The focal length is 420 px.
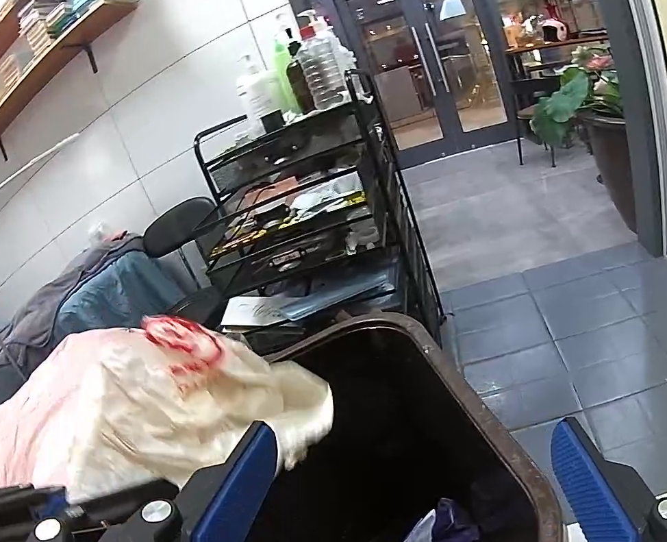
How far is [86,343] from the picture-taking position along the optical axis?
461 mm

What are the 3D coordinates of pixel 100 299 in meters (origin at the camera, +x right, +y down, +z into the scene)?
(-0.684, 0.061, 1.090)

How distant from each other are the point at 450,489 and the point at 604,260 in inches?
54.36

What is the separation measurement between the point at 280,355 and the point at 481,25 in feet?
13.98

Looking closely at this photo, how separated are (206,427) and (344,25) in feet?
14.63

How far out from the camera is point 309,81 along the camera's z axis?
0.78 m

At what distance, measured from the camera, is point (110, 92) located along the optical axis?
1276mm

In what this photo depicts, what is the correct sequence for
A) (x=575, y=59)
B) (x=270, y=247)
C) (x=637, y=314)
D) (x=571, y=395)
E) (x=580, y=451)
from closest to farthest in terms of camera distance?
(x=580, y=451) < (x=270, y=247) < (x=571, y=395) < (x=637, y=314) < (x=575, y=59)

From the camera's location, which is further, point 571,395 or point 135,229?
point 135,229

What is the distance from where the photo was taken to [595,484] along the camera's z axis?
0.07 meters

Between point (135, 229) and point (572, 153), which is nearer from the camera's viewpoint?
point (135, 229)

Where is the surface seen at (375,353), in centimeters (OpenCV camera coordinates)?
(3.8, 7.4, 37.6)

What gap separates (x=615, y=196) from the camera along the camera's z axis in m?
1.66

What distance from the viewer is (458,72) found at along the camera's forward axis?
12.501 feet

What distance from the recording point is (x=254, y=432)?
107 millimetres

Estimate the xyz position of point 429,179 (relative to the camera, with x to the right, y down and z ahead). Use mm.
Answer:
(806, -808, 3545)

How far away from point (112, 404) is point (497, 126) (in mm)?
4454

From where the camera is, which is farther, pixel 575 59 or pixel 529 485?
pixel 575 59

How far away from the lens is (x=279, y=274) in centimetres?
73.8

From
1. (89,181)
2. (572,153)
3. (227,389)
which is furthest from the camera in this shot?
(572,153)

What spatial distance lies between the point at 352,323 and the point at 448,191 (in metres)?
2.86

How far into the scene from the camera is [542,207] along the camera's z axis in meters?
2.22

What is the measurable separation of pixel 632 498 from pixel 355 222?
2.137 feet
